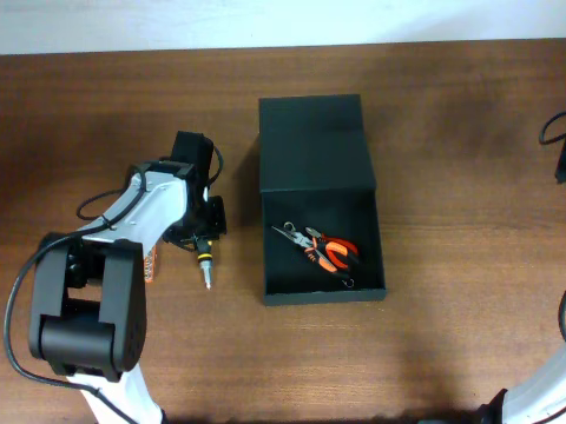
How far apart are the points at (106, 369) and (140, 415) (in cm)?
15.9
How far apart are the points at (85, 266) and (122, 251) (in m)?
0.061
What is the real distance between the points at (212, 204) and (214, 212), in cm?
1.4
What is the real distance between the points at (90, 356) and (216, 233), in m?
0.379
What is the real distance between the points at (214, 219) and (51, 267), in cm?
38.2
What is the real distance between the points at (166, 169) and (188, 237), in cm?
19.6
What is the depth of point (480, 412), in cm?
72.5
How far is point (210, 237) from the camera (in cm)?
87.1
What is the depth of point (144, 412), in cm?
64.0
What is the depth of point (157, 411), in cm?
67.8
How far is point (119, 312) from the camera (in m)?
0.486
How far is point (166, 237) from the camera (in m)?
0.851
